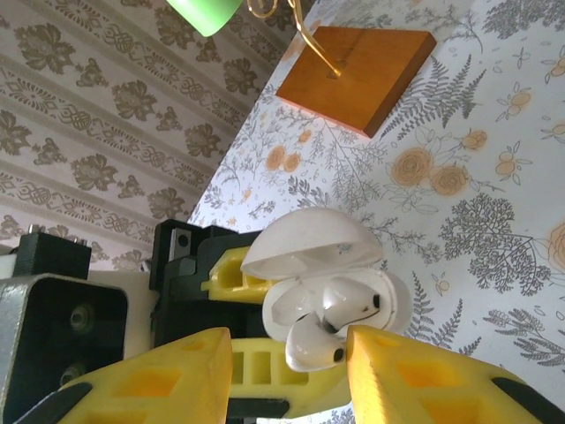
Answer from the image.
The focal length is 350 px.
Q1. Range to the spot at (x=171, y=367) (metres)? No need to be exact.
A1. That's 0.07 m.

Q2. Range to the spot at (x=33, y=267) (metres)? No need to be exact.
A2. That's 0.11 m.

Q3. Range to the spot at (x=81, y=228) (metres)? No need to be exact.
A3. That's 0.61 m.

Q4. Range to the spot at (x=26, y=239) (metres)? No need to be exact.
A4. That's 0.11 m.

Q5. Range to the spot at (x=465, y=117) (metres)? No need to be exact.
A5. That's 0.30 m.

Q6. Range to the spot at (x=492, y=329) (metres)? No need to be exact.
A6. That's 0.23 m.

